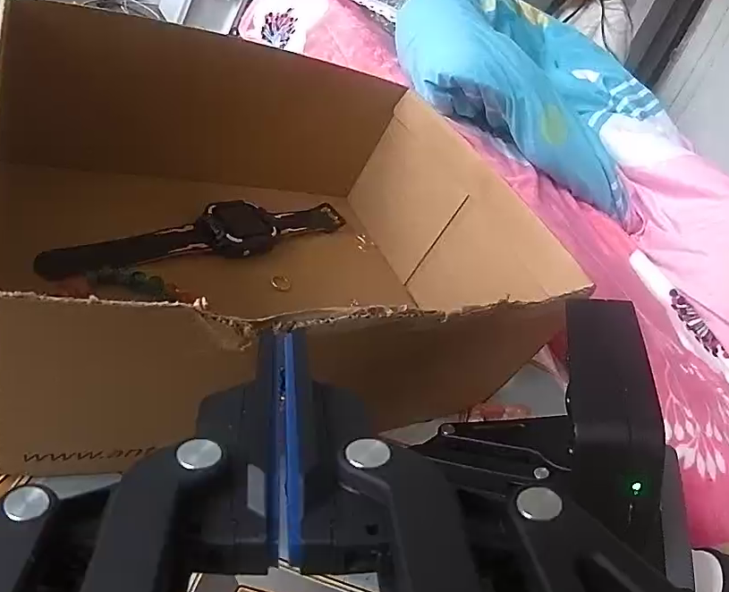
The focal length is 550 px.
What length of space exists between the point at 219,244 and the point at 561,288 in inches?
8.23

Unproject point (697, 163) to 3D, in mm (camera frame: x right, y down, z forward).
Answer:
(469, -161, 646)

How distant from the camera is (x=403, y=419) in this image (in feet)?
0.995

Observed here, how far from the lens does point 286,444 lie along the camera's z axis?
0.285 ft

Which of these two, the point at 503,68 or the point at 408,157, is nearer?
the point at 408,157

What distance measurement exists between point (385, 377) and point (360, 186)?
24.8cm

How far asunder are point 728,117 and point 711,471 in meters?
2.593

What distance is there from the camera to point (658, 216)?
69.9 centimetres

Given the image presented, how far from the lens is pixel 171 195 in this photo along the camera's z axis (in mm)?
349

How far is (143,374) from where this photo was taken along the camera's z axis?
0.155 meters

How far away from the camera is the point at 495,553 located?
75mm

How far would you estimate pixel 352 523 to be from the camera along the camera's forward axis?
0.249ft

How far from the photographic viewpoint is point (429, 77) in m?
0.623

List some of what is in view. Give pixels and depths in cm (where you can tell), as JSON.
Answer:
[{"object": "small gold ring", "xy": [281, 281]}, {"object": "long strap", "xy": [230, 230], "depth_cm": 33.4}, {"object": "open brown cardboard box", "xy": [100, 386], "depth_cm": 15.1}]

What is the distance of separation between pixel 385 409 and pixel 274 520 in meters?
0.200

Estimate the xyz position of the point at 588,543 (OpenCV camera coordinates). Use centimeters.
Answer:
(3.2, 3.5, 6.7)

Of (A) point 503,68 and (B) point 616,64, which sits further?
(B) point 616,64

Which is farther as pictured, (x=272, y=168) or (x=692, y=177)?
(x=692, y=177)
